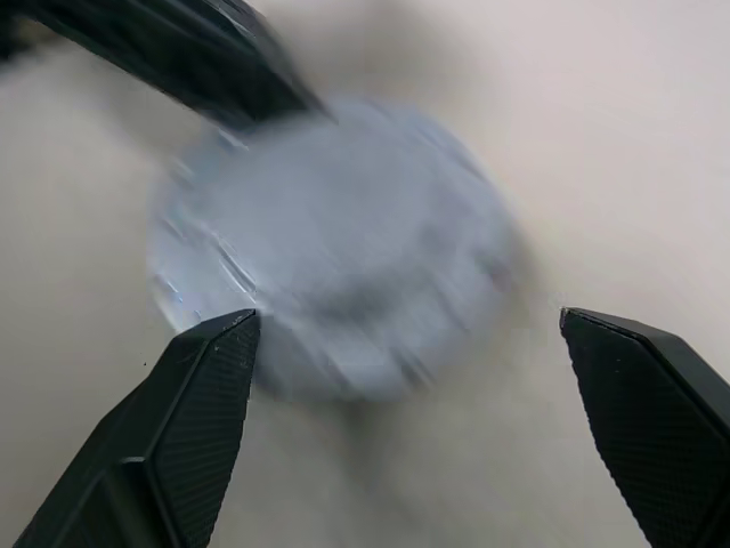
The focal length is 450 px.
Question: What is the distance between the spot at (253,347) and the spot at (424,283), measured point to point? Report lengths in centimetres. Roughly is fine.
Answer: Somewhere around 4 cm.

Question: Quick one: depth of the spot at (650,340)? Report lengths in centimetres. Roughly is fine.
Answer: Looks like 7 cm.

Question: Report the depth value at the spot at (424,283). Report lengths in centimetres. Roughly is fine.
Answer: Depth: 11 cm.

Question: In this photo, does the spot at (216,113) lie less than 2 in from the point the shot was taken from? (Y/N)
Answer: N

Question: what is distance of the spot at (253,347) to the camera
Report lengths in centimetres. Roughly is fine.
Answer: Close to 9 cm.

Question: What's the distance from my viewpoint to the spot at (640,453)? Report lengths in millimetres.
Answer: About 71 mm from the camera.

